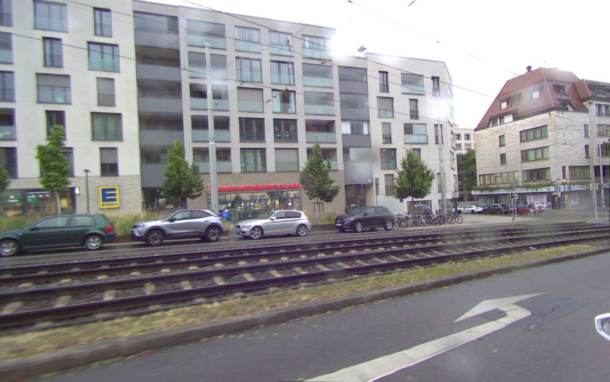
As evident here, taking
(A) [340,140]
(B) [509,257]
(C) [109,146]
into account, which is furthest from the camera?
(A) [340,140]

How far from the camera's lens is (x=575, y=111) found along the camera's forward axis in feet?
162

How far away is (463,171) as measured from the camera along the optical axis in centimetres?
7930

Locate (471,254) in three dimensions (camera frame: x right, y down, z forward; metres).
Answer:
(4.06, 1.46, 7.76)

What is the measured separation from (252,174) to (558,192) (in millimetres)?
47968

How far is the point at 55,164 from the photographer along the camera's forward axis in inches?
592

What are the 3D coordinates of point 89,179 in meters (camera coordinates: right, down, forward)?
(-18.08, -1.07, 25.95)

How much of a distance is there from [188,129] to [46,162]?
14.5 m

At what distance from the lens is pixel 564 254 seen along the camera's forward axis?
8.34 m

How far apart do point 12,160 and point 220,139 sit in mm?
19160

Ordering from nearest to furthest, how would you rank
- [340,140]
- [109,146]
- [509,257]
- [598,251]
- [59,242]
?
[509,257]
[598,251]
[59,242]
[109,146]
[340,140]

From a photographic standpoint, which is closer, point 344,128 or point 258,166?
point 258,166

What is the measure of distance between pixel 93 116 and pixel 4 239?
1885cm

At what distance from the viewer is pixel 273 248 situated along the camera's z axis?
1088 cm

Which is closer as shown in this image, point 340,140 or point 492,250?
point 492,250

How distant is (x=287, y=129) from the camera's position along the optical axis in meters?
32.3

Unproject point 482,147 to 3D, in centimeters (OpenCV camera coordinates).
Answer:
(3281, -832, 5870)

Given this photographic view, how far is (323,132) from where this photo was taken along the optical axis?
33.2 meters

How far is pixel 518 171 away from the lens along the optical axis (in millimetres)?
52464

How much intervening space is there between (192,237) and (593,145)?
62.6m

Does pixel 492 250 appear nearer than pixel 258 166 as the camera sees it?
Yes

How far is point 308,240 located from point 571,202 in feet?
181

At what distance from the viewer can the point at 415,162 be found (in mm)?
27805
